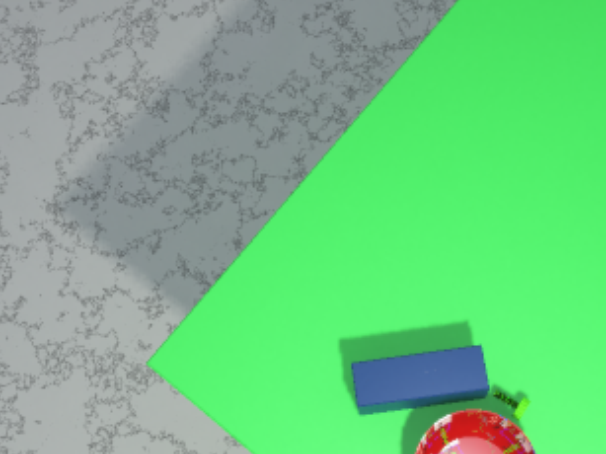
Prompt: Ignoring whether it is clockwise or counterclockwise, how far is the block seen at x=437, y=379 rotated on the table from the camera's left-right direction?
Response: 7 deg.

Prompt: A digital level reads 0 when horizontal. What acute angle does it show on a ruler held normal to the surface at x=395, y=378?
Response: 90 deg.

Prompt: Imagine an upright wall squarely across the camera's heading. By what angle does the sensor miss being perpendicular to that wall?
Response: 20 deg.

